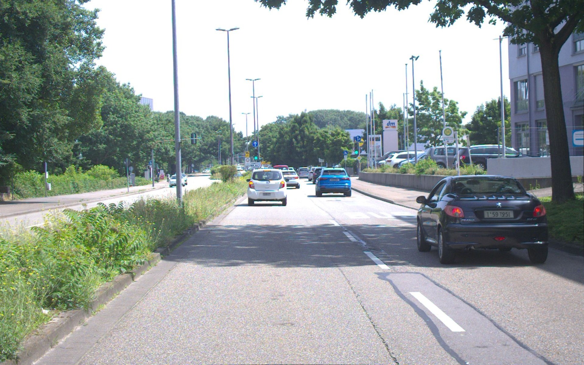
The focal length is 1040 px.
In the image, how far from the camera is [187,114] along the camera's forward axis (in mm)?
30892

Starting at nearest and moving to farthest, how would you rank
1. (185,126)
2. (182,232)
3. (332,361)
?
(332,361)
(182,232)
(185,126)

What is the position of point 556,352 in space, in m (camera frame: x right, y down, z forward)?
(2.19, 1.42, 8.57)

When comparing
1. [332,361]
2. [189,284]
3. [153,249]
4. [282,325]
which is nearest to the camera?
[332,361]

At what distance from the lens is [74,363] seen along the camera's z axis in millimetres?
8103

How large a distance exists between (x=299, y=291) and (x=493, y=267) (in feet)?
13.7

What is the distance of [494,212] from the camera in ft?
49.5

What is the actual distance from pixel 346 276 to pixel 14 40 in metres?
41.5

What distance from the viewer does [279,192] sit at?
4191 cm

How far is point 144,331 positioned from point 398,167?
227ft

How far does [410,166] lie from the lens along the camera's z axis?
68.3m

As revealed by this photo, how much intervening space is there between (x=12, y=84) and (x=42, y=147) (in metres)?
6.05

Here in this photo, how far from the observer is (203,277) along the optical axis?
14.3m

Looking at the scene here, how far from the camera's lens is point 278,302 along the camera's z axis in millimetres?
11732

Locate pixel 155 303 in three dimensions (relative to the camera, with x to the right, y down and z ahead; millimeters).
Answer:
(-1511, 1389, 11688)

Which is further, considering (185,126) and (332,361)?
(185,126)

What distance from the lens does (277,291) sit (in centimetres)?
1279

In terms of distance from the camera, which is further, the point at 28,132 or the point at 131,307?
the point at 28,132

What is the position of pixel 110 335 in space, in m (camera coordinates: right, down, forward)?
(-1.63, 1.41, 9.47)

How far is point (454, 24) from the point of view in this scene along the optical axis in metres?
25.3

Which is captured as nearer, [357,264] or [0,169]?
[357,264]

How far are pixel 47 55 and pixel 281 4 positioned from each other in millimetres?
36898

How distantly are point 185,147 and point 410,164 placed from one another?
152 ft
